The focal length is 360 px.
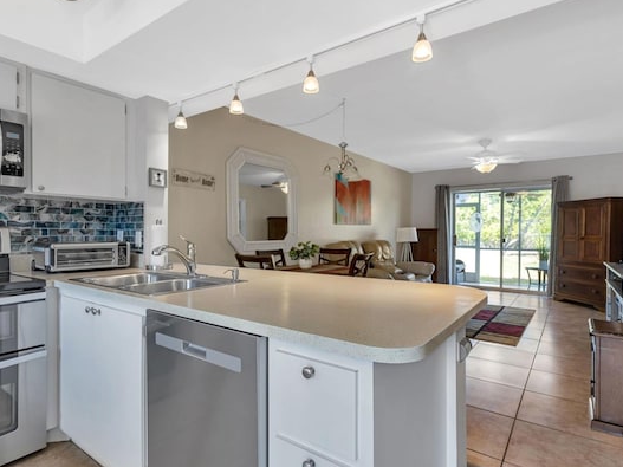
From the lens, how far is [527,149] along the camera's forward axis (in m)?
5.93

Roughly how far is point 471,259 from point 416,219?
143cm

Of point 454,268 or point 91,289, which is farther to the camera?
point 454,268

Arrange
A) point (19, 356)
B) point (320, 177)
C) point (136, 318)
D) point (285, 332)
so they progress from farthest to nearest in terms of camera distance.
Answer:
point (320, 177), point (19, 356), point (136, 318), point (285, 332)

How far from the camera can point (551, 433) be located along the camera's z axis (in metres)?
2.20

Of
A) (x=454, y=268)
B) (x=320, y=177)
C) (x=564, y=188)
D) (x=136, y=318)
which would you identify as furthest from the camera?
(x=454, y=268)

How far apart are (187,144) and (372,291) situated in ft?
8.40

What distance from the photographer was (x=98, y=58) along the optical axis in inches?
83.5

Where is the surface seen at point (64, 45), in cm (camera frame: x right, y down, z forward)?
(-145, -110, 210)

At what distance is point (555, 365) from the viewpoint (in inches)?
128

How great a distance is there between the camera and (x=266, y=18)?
5.81 feet

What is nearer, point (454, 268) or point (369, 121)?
point (369, 121)

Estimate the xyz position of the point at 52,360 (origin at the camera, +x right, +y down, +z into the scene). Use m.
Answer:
(-1.43, 0.70, 1.95)

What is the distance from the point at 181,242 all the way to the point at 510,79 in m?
3.25

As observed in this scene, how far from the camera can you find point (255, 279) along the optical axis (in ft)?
6.77

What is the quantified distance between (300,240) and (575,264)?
14.9ft

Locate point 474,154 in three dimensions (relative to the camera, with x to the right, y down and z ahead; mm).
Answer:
(2720, -1324, 6209)

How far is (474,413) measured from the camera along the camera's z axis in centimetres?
244

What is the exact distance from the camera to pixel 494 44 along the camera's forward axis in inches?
102

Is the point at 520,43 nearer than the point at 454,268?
Yes

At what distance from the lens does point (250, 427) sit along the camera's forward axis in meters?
1.10

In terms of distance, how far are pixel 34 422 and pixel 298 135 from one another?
4.07 m

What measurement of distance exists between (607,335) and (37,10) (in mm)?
3780
